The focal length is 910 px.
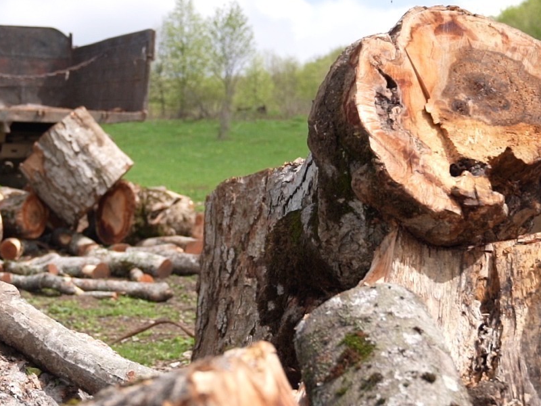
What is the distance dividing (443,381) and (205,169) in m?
23.6

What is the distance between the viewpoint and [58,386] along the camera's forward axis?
3419mm

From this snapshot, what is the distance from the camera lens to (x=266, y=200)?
3922 mm

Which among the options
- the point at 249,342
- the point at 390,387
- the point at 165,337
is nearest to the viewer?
the point at 390,387

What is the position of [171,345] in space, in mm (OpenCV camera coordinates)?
(-701, 1002, 6375)

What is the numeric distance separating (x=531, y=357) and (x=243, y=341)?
1.38 meters

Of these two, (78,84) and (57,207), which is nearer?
(57,207)

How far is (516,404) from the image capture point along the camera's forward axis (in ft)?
8.60

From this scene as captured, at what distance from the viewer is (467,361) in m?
2.80

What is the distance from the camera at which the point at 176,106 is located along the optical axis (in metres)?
44.4

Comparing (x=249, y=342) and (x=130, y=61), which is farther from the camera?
(x=130, y=61)

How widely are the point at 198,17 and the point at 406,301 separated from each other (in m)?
41.3

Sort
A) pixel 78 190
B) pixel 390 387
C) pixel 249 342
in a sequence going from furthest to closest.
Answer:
pixel 78 190, pixel 249 342, pixel 390 387

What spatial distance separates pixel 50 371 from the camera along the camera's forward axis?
342 centimetres

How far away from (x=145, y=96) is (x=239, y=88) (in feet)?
109

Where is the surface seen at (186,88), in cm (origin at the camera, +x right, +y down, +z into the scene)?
(-405, -549, 4313)

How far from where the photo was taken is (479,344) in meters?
2.85

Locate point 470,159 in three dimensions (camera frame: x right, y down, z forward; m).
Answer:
(0.64, -0.14, 2.98)

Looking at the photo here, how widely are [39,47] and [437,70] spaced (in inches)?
508

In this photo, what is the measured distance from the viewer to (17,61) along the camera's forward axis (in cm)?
1494

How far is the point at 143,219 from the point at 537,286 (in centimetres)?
850

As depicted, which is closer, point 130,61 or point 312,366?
point 312,366

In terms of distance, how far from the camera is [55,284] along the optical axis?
843 centimetres
